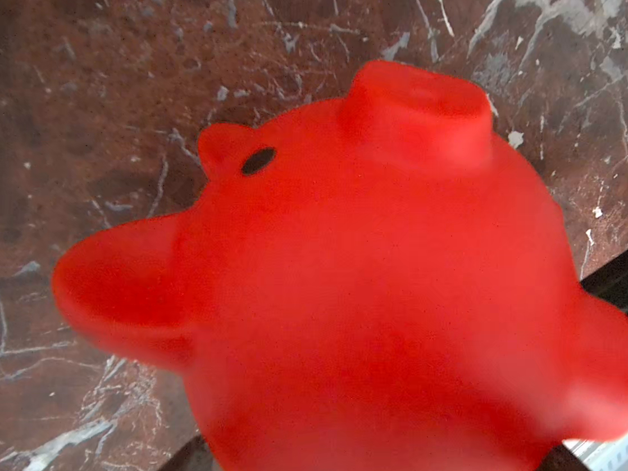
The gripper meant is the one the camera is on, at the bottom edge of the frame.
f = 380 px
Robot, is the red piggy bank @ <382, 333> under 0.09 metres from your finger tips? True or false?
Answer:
true
